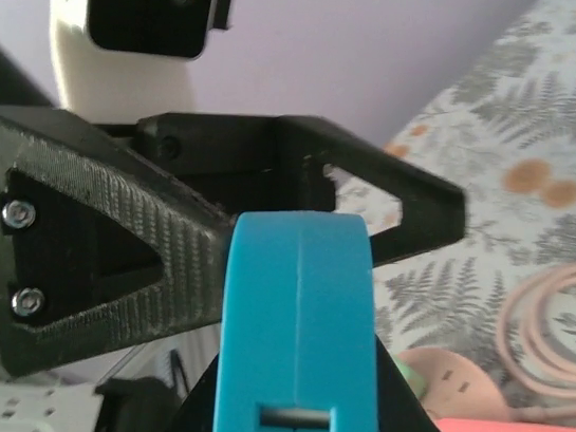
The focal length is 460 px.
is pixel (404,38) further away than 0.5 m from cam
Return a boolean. true
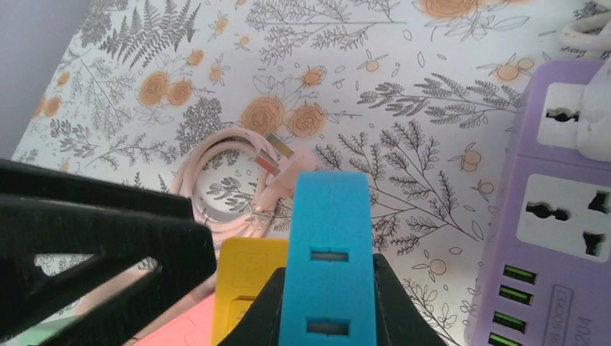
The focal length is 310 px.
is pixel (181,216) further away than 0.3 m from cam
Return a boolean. false
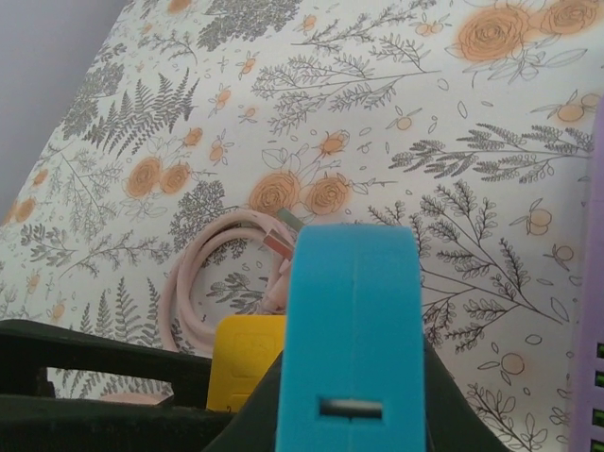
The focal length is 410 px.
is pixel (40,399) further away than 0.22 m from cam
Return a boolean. false
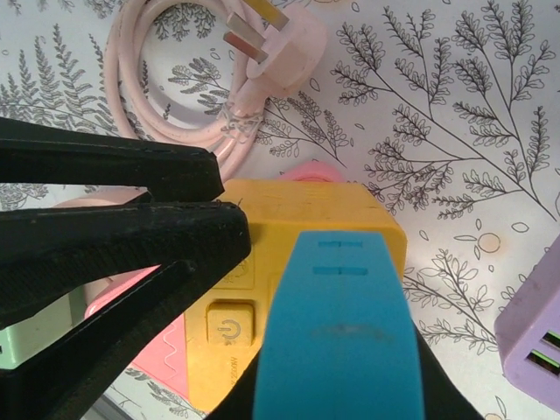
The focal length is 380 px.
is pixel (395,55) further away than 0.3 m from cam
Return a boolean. false
